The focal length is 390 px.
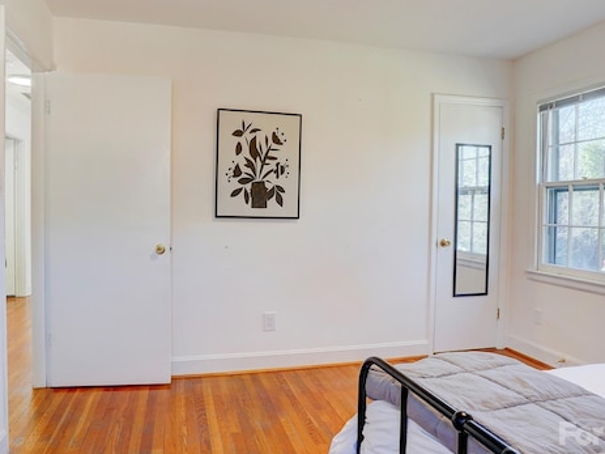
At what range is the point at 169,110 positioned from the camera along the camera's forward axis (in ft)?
8.25

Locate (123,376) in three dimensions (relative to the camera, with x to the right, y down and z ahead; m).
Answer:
(-1.18, 0.98, 2.53)

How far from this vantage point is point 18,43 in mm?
1946

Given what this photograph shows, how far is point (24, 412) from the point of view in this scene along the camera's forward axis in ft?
7.07

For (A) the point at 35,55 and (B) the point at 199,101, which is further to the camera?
(B) the point at 199,101

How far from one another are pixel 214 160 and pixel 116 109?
705mm

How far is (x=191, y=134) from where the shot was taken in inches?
106

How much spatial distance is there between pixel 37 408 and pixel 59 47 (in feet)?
7.38

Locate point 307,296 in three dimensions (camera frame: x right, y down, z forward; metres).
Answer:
(0.03, 0.52, 3.01)

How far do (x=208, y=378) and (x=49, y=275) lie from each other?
126 centimetres

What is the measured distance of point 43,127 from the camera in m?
2.36

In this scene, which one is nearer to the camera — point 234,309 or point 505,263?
point 234,309

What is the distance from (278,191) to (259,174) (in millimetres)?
190

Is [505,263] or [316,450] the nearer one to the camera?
[316,450]

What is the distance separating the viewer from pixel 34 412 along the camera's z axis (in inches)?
85.1

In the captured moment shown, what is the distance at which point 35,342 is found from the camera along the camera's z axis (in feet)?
7.93

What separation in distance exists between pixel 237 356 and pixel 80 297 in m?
1.14

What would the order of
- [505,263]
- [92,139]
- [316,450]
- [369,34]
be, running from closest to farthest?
[316,450] < [92,139] < [369,34] < [505,263]

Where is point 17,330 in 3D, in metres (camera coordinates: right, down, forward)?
(-2.66, 0.96, 3.51)

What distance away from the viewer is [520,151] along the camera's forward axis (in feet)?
11.0

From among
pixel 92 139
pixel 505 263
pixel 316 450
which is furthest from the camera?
pixel 505 263

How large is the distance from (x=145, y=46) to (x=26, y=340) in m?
2.68

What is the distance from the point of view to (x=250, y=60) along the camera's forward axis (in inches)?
110
